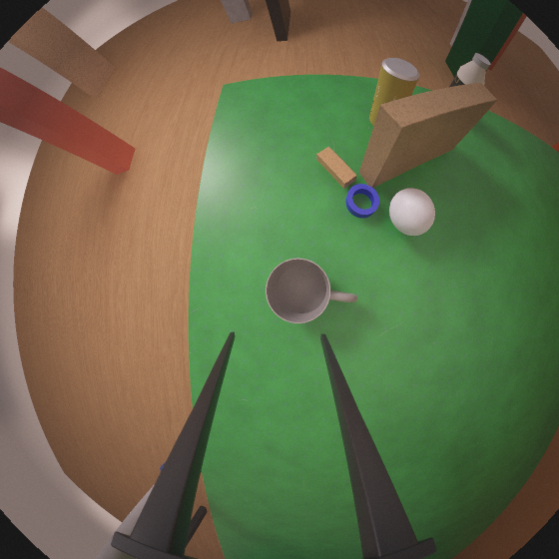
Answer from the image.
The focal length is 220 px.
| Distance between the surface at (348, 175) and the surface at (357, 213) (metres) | 0.060 m |
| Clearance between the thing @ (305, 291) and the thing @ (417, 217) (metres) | 0.109 m |
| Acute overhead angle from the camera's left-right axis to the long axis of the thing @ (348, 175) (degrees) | 54° |
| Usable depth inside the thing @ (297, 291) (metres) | 0.062 m |
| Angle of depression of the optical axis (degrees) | 80° |
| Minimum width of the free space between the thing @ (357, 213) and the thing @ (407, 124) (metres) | 0.006 m |
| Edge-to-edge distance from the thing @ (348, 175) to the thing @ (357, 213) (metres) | 0.010 m |
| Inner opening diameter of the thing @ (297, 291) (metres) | 0.074 m |
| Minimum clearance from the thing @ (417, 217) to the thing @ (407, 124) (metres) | 0.030 m |
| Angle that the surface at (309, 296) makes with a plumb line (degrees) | 90° |
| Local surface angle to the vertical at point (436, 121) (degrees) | 1° |
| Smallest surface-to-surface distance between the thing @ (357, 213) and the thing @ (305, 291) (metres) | 0.096 m |
